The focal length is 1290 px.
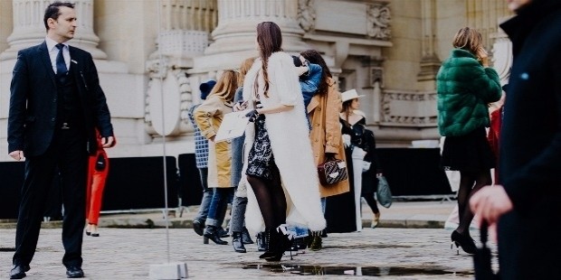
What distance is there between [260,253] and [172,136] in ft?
31.5

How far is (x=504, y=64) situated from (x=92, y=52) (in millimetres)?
6678

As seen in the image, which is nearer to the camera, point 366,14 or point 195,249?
point 195,249

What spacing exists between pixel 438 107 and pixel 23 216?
11.2 feet

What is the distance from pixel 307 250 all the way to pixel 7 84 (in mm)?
10133

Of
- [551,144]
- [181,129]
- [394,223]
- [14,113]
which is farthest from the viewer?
[181,129]

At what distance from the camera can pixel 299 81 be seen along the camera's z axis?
11.1 metres

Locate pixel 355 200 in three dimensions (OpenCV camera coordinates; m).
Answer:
(0.77, 0.63, 13.37)

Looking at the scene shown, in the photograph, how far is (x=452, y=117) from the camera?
10.2 m

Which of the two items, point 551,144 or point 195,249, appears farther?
point 195,249

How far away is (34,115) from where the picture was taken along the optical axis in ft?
29.8

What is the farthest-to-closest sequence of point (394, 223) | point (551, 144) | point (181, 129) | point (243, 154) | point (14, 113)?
point (181, 129) > point (394, 223) > point (243, 154) > point (14, 113) > point (551, 144)

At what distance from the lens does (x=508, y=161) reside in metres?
3.83

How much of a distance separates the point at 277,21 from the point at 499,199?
16.3m

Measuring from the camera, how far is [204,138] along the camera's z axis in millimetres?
13812

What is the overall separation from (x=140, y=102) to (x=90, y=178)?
20.4 ft

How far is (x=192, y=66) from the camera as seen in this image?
20.5 m

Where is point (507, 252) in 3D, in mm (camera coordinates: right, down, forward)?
(667, 331, 3789)

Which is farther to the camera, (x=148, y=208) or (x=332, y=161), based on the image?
(x=148, y=208)

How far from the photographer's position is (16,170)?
59.0 ft

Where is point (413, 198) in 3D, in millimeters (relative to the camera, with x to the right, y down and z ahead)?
(2216, 969, 21391)

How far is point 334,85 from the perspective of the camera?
38.0ft

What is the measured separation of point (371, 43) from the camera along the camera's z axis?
76.9 ft
